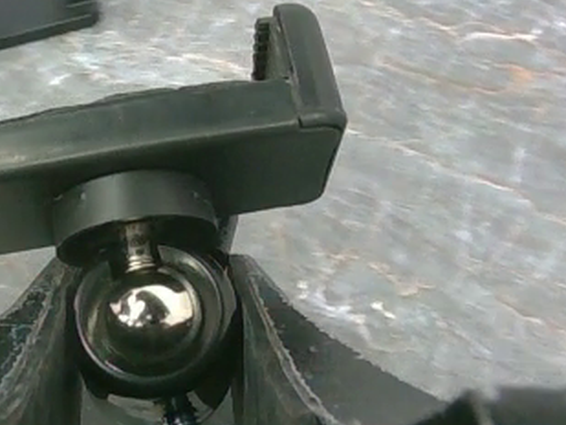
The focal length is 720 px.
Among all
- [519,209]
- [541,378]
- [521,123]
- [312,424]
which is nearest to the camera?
[312,424]

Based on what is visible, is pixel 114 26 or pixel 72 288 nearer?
pixel 72 288

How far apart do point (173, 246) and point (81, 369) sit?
0.080ft

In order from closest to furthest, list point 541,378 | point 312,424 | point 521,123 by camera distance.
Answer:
1. point 312,424
2. point 541,378
3. point 521,123

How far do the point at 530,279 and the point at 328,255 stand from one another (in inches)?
3.29

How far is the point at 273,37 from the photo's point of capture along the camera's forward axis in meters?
0.117

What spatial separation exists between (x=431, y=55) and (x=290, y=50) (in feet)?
0.927

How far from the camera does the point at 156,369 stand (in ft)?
0.354

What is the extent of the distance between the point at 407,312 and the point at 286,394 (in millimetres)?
229

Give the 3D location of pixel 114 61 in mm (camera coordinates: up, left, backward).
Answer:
(80, 89, -366)

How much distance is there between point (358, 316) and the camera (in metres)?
0.305

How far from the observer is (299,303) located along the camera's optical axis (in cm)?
30.5

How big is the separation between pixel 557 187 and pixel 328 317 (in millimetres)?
125

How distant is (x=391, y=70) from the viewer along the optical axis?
1.228 ft

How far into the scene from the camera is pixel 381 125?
1.170ft

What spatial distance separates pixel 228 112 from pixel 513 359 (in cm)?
22.8

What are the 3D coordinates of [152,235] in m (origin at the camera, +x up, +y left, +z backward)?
(-0.004, 0.021, -0.112)

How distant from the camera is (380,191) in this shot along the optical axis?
13.24 inches

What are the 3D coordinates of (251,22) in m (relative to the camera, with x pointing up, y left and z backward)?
(0.103, 0.017, -0.387)

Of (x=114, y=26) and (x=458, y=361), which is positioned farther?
(x=114, y=26)

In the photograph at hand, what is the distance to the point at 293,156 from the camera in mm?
117

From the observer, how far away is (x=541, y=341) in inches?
12.05
